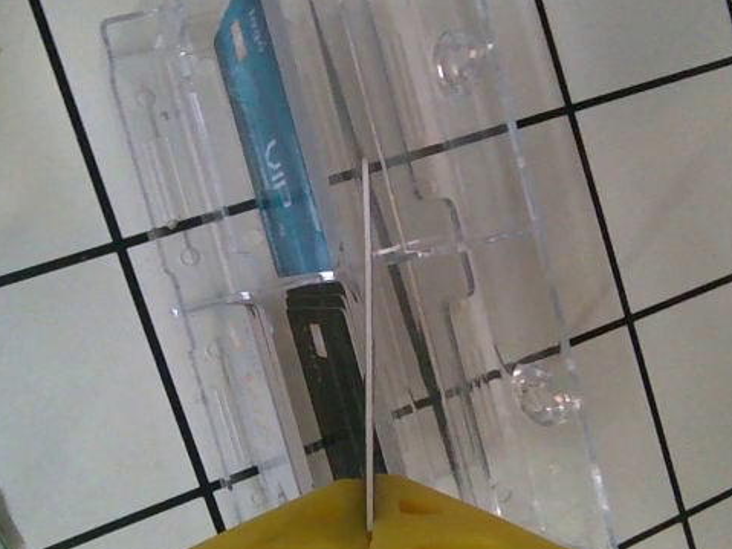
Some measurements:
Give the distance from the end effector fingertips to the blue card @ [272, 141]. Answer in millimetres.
about 120 mm
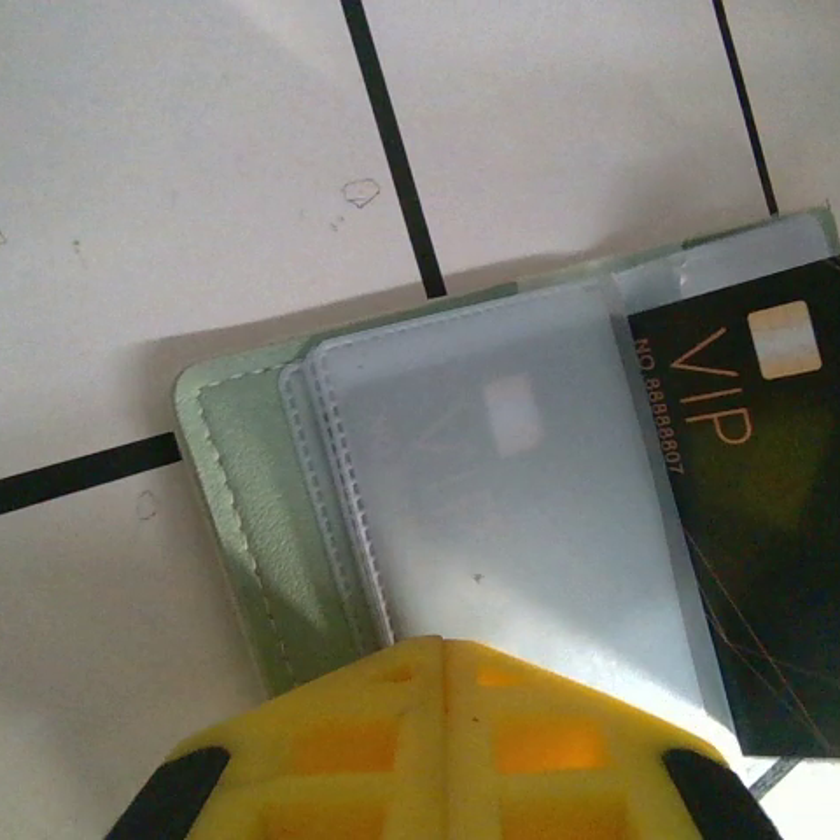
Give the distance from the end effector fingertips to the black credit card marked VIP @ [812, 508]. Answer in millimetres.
about 60 mm
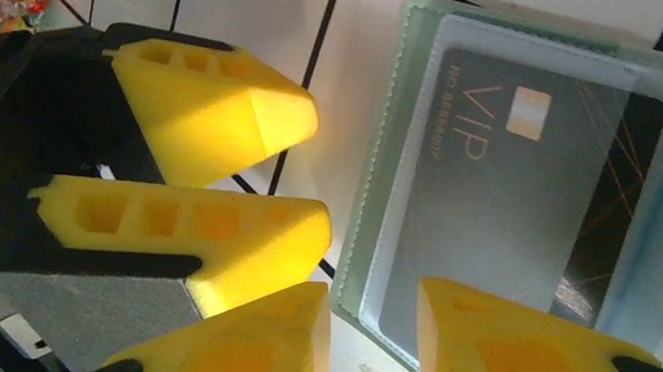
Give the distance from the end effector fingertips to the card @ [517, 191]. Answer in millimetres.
about 48 mm
